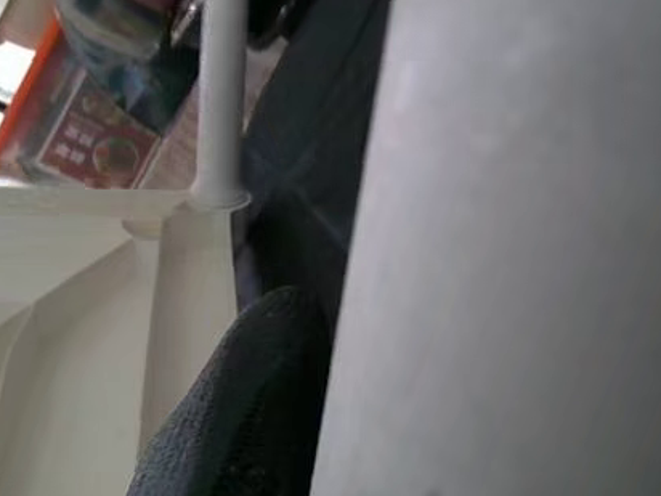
The camera sees the spot at pixel (494, 432) at a depth of 5.7 cm.
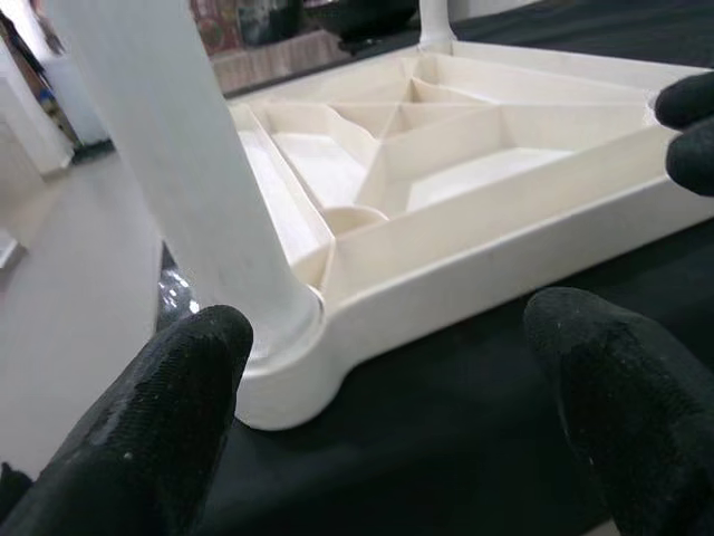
The camera sees the spot at pixel (344, 456) at a depth of 17.8 cm.
